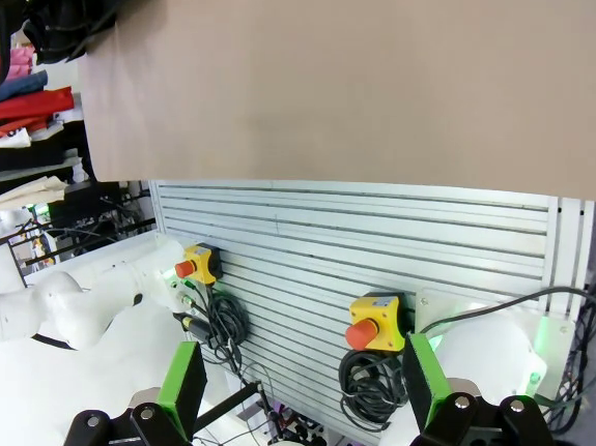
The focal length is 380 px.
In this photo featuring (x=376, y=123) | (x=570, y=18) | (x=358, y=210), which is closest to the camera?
(x=570, y=18)

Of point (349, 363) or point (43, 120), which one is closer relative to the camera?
point (349, 363)

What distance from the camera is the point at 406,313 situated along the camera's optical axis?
56.3cm

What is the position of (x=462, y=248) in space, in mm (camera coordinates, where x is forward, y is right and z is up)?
(478, 224, -34)

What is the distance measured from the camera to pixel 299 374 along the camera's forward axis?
0.823 m

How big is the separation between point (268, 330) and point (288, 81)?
1.964 ft

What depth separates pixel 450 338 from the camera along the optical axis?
0.479 metres

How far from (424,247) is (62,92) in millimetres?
2023

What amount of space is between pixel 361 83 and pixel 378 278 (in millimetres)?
333

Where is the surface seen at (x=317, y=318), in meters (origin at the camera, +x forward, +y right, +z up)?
(0.722, 0.039, -0.187)

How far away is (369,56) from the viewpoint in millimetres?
349

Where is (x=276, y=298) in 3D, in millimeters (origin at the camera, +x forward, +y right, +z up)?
(793, -47, -162)

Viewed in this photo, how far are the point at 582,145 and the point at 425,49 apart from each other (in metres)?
0.163

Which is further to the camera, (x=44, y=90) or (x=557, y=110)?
(x=44, y=90)

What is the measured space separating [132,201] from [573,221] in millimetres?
3026

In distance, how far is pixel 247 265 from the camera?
827 mm

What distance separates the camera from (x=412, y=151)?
0.352m

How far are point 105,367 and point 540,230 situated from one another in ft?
6.133

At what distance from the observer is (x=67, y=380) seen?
1.432 m

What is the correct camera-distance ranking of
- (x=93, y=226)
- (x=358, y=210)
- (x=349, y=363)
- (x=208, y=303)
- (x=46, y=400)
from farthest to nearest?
(x=93, y=226), (x=46, y=400), (x=208, y=303), (x=349, y=363), (x=358, y=210)

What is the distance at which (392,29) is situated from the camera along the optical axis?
0.323 meters

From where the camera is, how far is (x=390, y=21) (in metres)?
0.321

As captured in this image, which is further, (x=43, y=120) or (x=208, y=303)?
(x=43, y=120)
